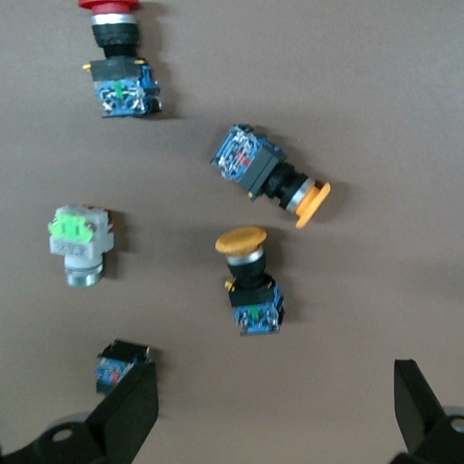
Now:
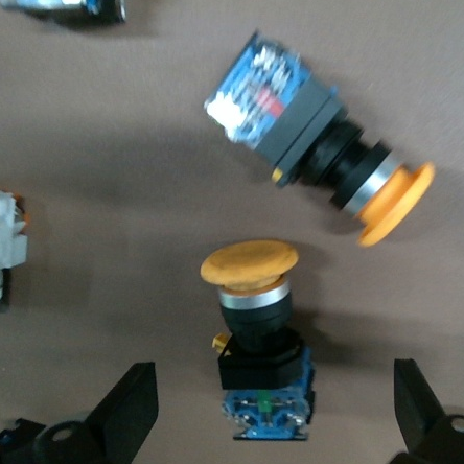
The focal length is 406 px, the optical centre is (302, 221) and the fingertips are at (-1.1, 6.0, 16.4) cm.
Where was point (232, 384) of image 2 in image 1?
[237, 303]
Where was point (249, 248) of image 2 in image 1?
[240, 231]
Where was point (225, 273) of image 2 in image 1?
[228, 246]
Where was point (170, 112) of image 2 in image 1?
[190, 159]
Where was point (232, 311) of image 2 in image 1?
[233, 266]
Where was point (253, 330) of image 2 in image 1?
[245, 275]
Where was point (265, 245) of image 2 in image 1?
[248, 229]
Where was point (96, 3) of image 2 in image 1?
[149, 109]
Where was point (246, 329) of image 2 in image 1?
[241, 275]
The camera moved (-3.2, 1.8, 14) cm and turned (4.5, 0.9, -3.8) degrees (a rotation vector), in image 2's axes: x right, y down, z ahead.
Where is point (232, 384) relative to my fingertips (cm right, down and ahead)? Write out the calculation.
Match in image 1: (237, 303)
Lens distortion: small
With the camera's turn undone = (237, 303) rotated by (-4.5, -0.9, 3.8) degrees = (223, 332)
Shift in y = 332 - 384 = -52 px
Pixels from centre = 332 - 221 = 111 px
Depth = (focal length * move down - pixels from centre * move ahead) / shift = (406 * 1.8 - 111 * 14) / (-52) = (730.8 - 1554) / (-52) = -823.2 / (-52) = 15.8 cm
Right of the camera = (x - centre x) * depth / focal length = (232 - 302) * 15.8 / 406 = -2.7 cm
Down from the camera = (y - centre y) * depth / focal length = (384 - 221) * 15.8 / 406 = 6.3 cm
From the fingertips = (right, down, depth) - fingertips = (-2.7, 6.3, 15.8) - (-1.1, 6.0, 16.4) = (-1.6, 0.3, -0.6) cm
Would closing now pinch that exact spot? yes
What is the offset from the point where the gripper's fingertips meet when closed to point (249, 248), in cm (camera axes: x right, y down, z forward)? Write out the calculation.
Match in image 1: (240, 231)
Lens distortion: small, but the parallax is too slight for a reliable depth
Depth: about 17.1 cm
Right of the camera = (x - centre x) * depth / focal length = (249 - 302) * 17.1 / 406 = -2.2 cm
Down from the camera = (y - centre y) * depth / focal length = (248 - 221) * 17.1 / 406 = 1.1 cm
From the fingertips = (right, down, depth) - fingertips = (-2.2, 1.1, 17.1) - (-1.1, 6.0, 16.4) = (-1.1, -4.9, 0.7) cm
Would closing now pinch that exact spot? no
